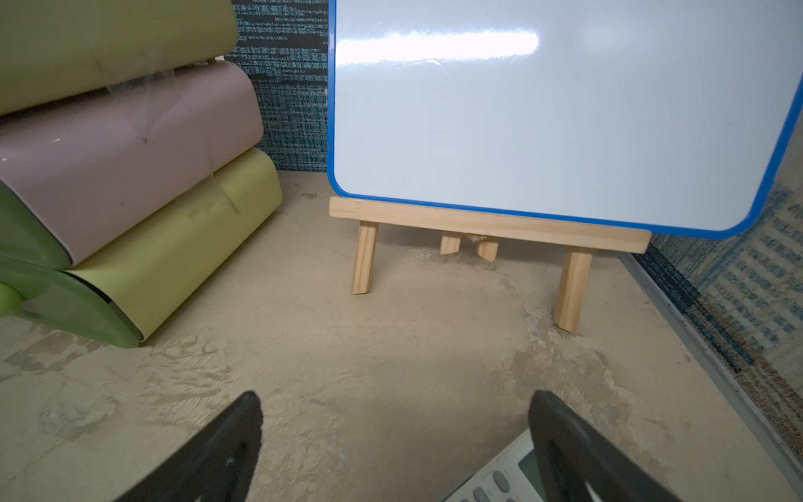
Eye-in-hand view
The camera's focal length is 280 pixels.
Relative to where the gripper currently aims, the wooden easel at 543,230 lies 10.3 centimeters to the right and 0.8 centimeters up.
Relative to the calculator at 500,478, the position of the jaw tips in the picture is higher.
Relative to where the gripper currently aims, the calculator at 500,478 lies 5.6 centimeters to the right and 8.7 centimeters down.
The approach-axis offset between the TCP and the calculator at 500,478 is 2.4 centimeters.
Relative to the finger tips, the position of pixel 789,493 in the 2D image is lower.
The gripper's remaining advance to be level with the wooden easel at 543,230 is 12.4 centimeters.
